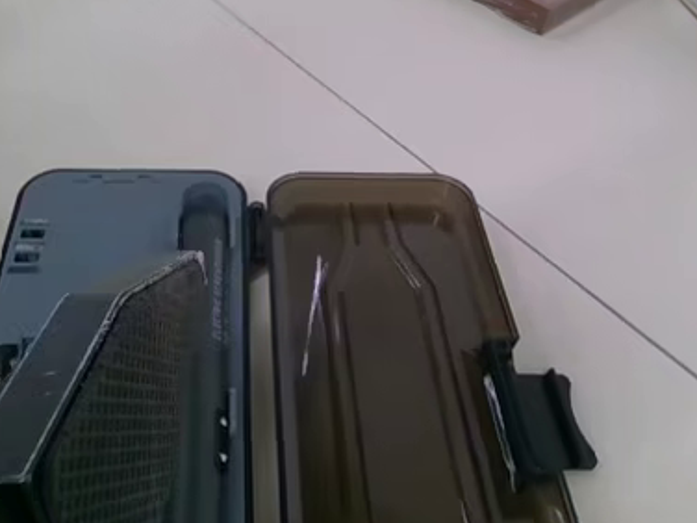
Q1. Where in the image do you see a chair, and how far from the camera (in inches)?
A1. not in this picture

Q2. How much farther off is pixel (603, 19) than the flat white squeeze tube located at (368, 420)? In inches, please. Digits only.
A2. flat white squeeze tube not found

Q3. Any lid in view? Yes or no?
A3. yes

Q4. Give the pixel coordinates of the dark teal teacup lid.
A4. no dark teal teacup lid in this image

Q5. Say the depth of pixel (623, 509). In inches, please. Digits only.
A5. 8.5

